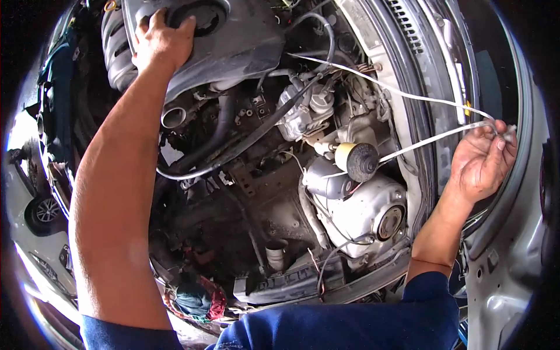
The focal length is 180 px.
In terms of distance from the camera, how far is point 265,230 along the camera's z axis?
1.664ft

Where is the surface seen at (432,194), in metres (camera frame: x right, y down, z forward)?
(0.259, 0.019, 0.224)

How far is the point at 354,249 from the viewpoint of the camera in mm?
358

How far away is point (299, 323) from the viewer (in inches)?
9.78

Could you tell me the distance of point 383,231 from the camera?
1.113ft

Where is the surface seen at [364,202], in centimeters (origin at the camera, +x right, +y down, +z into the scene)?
(17.1, 4.0, 33.9)

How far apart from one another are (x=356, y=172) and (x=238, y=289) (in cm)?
38.0

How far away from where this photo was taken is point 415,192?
12.44 inches

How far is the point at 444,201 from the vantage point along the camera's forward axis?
0.20m

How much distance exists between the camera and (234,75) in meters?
0.29

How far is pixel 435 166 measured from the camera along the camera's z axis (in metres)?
0.20

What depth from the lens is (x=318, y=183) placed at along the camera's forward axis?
1.115ft

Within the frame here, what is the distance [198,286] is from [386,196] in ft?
1.63

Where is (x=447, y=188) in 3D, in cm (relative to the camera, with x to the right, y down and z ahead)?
(25.8, 0.9, 18.7)
